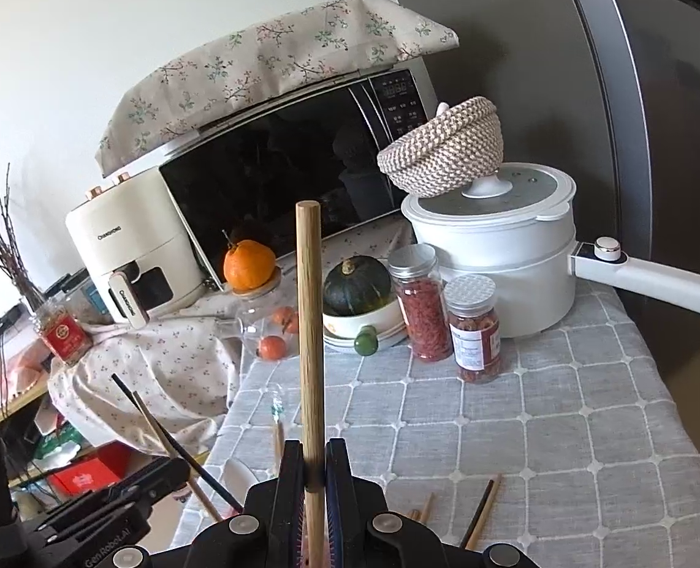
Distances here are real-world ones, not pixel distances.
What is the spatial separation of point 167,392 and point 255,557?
713 millimetres

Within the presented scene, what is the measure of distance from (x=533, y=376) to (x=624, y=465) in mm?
159

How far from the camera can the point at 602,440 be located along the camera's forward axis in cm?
29.4

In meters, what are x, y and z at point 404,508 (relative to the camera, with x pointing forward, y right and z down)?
(0.312, 0.057, 0.212)

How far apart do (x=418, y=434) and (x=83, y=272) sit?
78.6 centimetres

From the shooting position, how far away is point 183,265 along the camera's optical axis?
2.249 ft

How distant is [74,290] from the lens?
694 millimetres

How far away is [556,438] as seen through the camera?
1.052 ft

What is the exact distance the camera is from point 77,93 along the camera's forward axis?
0.662 m

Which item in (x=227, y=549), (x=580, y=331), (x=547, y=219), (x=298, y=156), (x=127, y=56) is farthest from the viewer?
(x=127, y=56)

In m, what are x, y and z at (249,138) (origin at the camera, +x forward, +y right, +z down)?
(0.553, -0.151, -0.235)

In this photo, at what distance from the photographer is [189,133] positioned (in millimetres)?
514

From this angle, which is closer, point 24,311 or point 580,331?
point 580,331

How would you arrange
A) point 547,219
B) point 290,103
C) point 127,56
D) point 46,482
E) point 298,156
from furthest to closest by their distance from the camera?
1. point 46,482
2. point 127,56
3. point 298,156
4. point 290,103
5. point 547,219

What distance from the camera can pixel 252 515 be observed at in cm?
7.6

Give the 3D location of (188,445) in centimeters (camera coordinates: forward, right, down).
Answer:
(70.4, -34.8, 34.1)

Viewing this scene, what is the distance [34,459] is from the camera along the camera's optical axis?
2.216 feet

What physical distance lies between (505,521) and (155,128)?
647 millimetres

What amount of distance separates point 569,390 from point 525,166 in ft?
1.026

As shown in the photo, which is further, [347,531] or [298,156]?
[298,156]

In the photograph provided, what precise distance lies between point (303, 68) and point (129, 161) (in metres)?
0.292

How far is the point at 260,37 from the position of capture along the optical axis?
1.557 ft

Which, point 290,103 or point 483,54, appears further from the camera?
point 483,54
